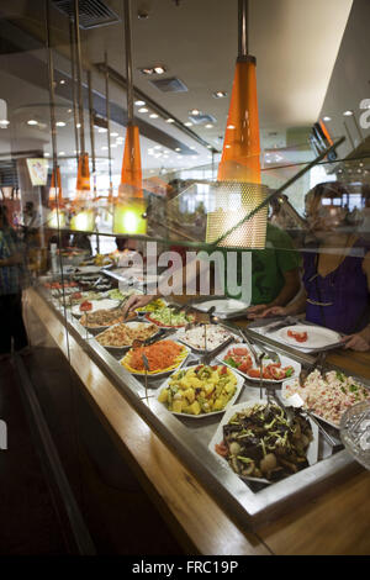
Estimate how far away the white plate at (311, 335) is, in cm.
175.4
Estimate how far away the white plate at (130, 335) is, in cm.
214.9
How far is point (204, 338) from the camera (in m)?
1.768
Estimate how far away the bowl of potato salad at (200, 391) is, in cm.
131.2
